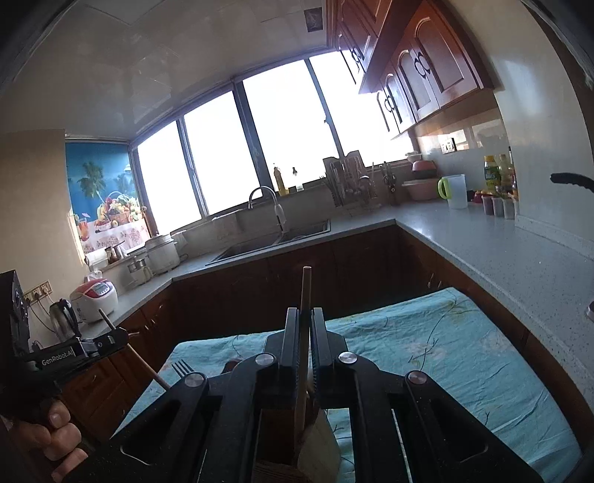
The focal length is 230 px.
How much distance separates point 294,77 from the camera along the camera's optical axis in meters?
1.548

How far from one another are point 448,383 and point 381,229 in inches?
36.93

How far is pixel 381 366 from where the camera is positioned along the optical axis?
0.340 m

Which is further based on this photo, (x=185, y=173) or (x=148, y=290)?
(x=185, y=173)

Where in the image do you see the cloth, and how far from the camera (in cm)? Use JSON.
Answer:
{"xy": [445, 352], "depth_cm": 30.9}

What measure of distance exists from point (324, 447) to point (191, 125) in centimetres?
240.1

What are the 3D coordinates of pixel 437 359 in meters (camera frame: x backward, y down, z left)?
(-0.303, 0.174, -0.227)

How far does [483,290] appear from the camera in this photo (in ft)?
1.265

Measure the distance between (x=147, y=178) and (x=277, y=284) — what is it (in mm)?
1919

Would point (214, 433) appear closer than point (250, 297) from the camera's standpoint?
Yes

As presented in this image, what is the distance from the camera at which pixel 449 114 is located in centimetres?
76.2

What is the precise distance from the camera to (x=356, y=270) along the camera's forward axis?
1196 mm

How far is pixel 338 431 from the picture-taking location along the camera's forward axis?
24.5cm

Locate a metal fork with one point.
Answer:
(182, 367)

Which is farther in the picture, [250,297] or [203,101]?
[203,101]

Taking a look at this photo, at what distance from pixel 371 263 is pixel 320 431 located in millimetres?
1078

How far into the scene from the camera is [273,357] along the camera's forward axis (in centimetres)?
7.9

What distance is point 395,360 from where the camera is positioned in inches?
13.52

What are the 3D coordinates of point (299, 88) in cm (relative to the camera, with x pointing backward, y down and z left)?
(-157.7, -142.5, 1.9)
